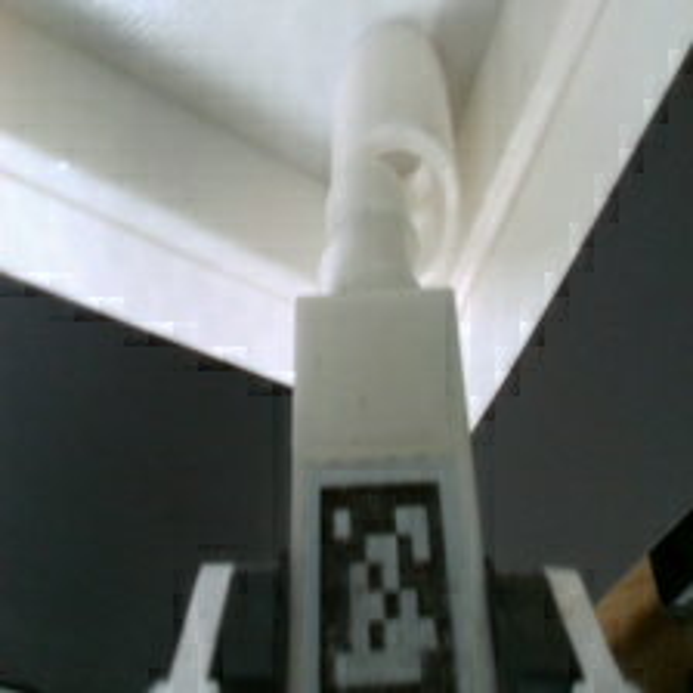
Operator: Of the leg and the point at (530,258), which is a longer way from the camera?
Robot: the point at (530,258)
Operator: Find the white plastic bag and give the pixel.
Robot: I don't see the white plastic bag anywhere in the frame.
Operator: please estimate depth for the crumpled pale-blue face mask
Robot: I don't see the crumpled pale-blue face mask anywhere in the frame.
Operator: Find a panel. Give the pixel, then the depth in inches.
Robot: (187,187), 5.1in
